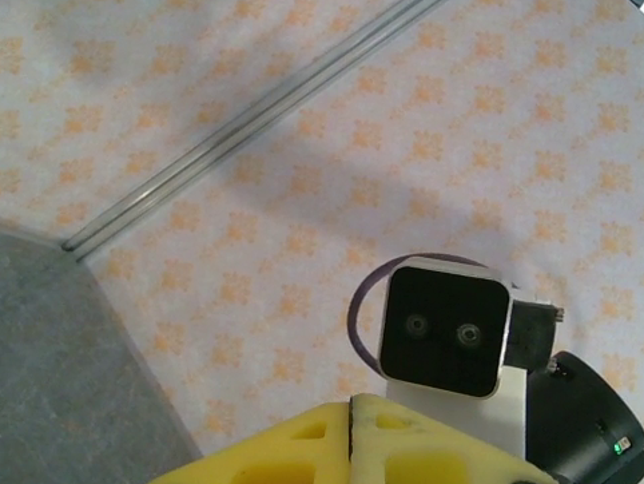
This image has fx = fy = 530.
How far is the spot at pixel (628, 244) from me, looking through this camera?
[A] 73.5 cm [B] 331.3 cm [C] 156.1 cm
A
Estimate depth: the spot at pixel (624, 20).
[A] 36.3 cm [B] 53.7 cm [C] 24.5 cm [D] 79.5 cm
D
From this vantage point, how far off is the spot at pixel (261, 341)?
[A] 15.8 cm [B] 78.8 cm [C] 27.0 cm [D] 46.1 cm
B
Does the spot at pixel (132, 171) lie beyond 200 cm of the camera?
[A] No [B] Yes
A
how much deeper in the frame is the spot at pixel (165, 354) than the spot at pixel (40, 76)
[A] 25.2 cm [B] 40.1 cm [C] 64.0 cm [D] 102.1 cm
A
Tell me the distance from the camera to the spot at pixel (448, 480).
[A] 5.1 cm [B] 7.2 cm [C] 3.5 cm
B
